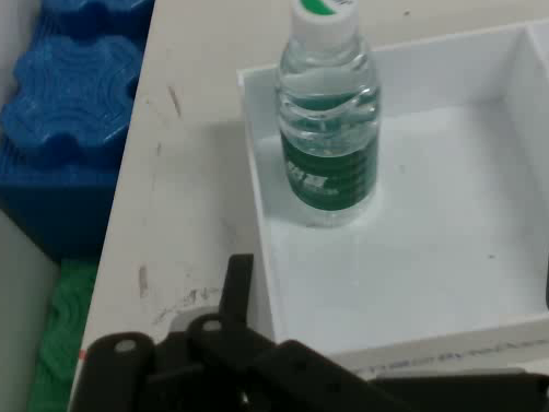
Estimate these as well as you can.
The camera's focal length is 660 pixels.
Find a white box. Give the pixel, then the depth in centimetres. [442, 202], 45.3 centimetres
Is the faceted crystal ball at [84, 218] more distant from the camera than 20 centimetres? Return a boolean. faceted crystal ball not visible
